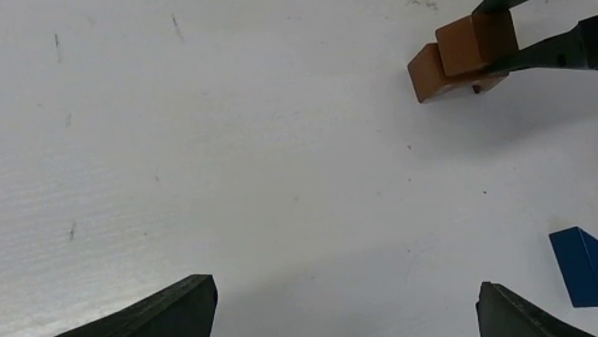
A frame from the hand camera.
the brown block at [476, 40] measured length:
4.6 cm
